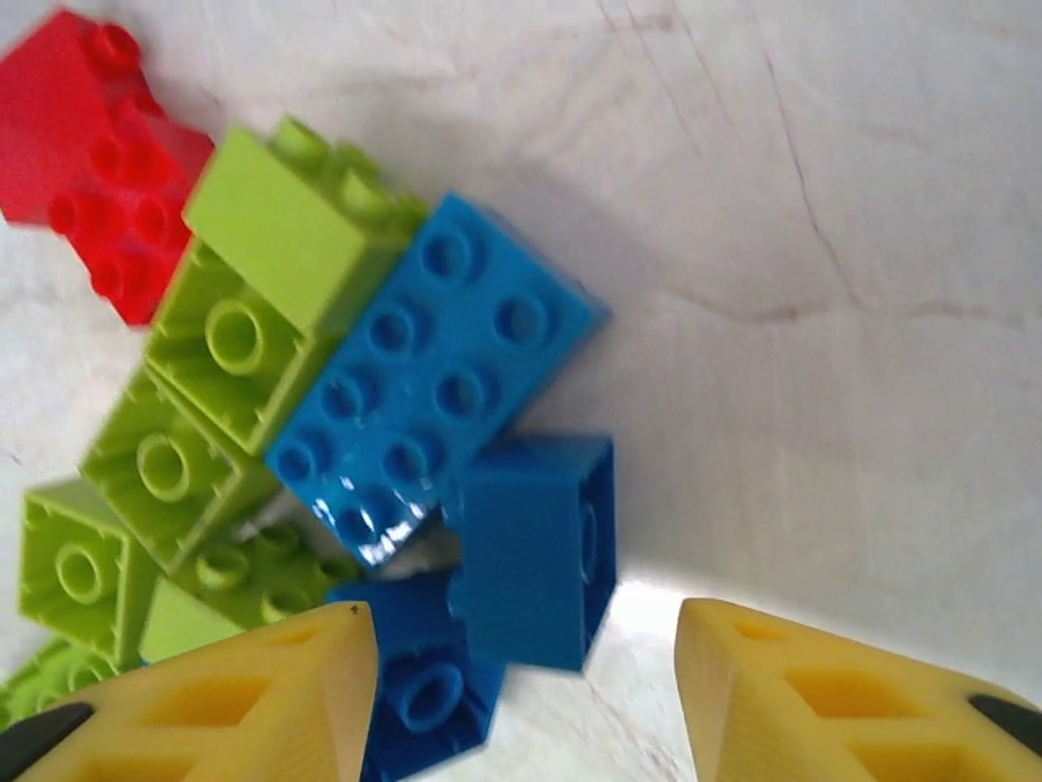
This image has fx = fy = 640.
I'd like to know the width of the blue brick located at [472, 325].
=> roughly 31 mm
